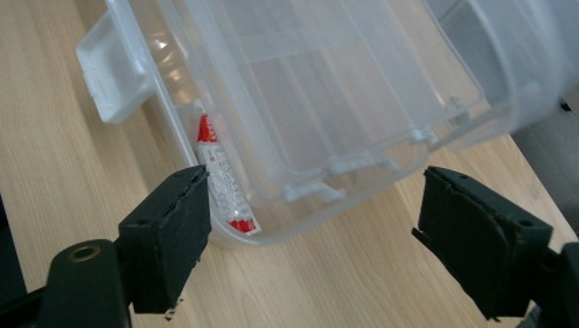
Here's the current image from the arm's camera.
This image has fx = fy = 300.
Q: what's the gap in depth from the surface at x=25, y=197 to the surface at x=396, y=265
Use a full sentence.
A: Relative to the camera, the surface at x=396, y=265 is deeper than the surface at x=25, y=197 by 9.3cm.
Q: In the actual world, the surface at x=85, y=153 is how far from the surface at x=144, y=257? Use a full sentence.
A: Between the surface at x=85, y=153 and the surface at x=144, y=257, the distance is 22.4cm.
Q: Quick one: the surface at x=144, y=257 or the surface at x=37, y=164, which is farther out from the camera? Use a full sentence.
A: Ranking the surface at x=37, y=164 and the surface at x=144, y=257 by depth, the farther comes out as the surface at x=37, y=164.
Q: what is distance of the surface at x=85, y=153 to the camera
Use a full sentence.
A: From the viewpoint of this photo, the surface at x=85, y=153 is 24.2cm away.
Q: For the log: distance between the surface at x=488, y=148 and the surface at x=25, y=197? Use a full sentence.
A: The distance from the surface at x=488, y=148 to the surface at x=25, y=197 is 52.9cm.
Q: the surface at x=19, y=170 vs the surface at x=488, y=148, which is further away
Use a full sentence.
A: As for the surface at x=19, y=170 and the surface at x=488, y=148, the farther away is the surface at x=488, y=148.
